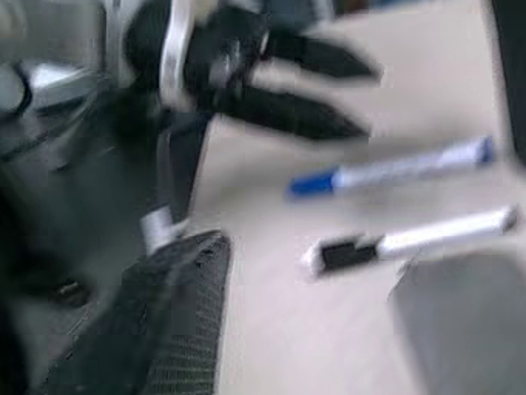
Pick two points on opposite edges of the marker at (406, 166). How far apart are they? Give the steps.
Actual span ≈ 13.4 cm
Edge pixels: (288, 190), (494, 149)
Apparent span = √((494 - 288)² + (190 - 149)²) = 210 px
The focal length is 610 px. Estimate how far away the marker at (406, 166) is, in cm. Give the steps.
Depth = focal length × actual span / apparent span = 610 × 13.4 / 210 = 38.9 cm
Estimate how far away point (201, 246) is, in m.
0.091
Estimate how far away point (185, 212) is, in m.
0.413
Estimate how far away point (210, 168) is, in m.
0.467
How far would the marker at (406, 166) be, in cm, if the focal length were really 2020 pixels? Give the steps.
Depth = focal length × actual span / apparent span = 2020 × 13.4 / 210 = 128.9 cm
